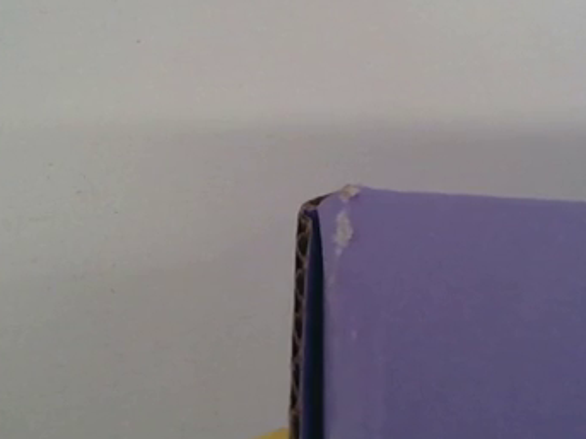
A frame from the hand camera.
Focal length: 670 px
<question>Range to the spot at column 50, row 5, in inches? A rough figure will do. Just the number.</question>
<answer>7</answer>
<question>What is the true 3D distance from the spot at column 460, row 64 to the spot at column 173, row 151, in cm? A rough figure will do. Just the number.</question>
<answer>8</answer>
